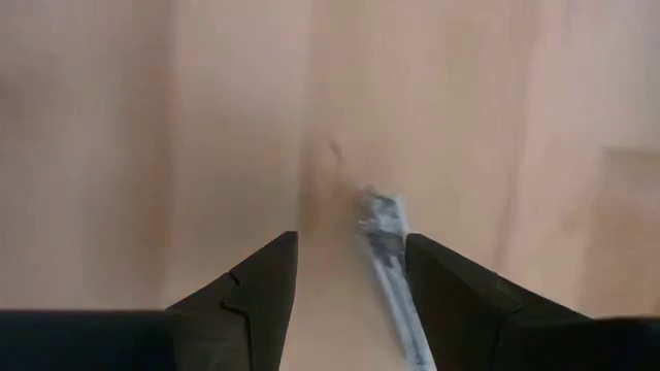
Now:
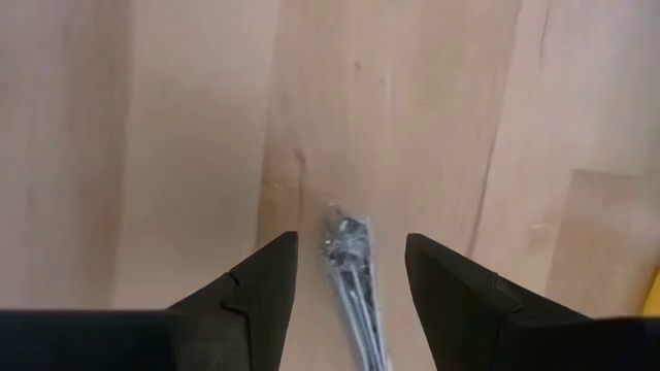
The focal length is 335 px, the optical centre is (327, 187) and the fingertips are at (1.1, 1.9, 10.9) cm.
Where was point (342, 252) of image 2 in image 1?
[376, 231]
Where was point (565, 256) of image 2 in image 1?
[599, 239]
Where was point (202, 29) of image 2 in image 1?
[237, 33]
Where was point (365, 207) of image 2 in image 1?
[398, 188]
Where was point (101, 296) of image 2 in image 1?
[152, 294]
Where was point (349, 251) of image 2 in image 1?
[383, 230]
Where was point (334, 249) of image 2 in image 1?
[368, 229]
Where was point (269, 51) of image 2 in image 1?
[301, 50]
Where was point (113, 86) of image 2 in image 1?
[159, 90]
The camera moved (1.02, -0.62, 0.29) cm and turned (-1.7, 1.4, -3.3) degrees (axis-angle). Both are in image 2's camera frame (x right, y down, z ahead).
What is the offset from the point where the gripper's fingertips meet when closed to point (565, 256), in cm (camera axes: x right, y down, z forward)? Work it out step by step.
Same point in image 1: (599, 239)
Lens distortion: small
Corrected for the turn = (599, 239) rotated by (1.7, -1.4, 3.3) degrees = (581, 243)
Disparity in x = 581 - 565 = 16 px
Pixels from centre = 581 - 327 = 254 px
Depth = (focal length · move right - pixels from centre · move ahead) / disparity = (335 · 1.02 - 254 · 0.29) / 16 = (341.7 - 73.66) / 16 = 268.04 / 16 = 16.8 cm
Right of the camera ≈ 12.1 cm
Down from the camera ≈ 3.5 cm
Offset = (right, down, depth) - fingertips = (12.1, 3.5, 16.8) - (1.1, 1.9, 10.9) = (11.0, 1.6, 5.9) cm
Between the fingers? no
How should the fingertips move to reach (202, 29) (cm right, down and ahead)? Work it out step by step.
Same point in image 1: (237, 33)
Lens distortion: small
Corrected for the turn = (237, 33) rotated by (1.7, -1.4, 3.3) degrees = (236, 14)
Disparity in x = 236 - 202 = 34 px
Pixels from centre = 236 - 327 = -91 px
Depth = (focal length · move right - pixels from centre · move ahead) / disparity = (335 · 1.02 - (-91) · 0.29) / 34 = (341.7 - (-26.39)) / 34 = 368.09 / 34 = 10.8 cm
Right of the camera = (x - centre x) · depth / focal length = (202 - 327) · 10.8 / 335 = -4.0 cm
Down from the camera = (y - centre y) · depth / focal length = (29 - 187) · 10.8 / 335 = -5.1 cm
Offset = (right, down, depth) - fingertips = (-4.0, -5.1, 10.8) - (1.1, 1.9, 10.9) = (-5.1, -7.0, -0.1) cm
Between the fingers? no
